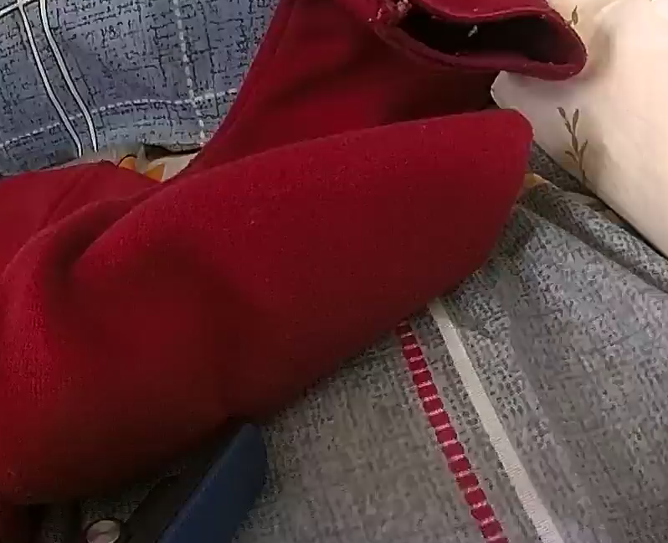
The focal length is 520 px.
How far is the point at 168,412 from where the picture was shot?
10.1 cm

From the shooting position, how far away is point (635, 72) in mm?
125

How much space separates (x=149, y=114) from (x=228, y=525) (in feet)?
0.68

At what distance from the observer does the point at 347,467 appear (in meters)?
0.11

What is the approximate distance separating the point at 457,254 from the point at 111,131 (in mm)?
208

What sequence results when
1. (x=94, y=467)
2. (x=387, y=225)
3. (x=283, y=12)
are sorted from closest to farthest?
1. (x=94, y=467)
2. (x=387, y=225)
3. (x=283, y=12)

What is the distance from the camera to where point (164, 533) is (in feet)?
0.25

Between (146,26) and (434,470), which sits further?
(146,26)

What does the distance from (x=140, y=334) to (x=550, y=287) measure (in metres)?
0.10

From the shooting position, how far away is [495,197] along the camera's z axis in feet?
0.39

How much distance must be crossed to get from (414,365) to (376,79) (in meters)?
0.13

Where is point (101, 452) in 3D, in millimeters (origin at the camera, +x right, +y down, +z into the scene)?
(-50, 36, 95)

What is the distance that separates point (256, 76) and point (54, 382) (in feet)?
0.54

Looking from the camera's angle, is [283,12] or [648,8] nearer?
[648,8]

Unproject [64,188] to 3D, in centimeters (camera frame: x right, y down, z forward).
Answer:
(-12.5, -3.6, 20.9)

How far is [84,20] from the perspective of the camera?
205 millimetres

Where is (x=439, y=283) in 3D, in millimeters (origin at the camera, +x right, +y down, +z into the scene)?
(26, 3, 126)

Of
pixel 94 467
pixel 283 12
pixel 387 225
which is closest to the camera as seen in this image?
pixel 94 467

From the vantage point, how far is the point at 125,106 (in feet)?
0.79

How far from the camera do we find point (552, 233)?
0.14m

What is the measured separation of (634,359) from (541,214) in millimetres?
56

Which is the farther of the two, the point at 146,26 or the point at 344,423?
the point at 146,26

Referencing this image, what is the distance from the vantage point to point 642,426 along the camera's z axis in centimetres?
9.6
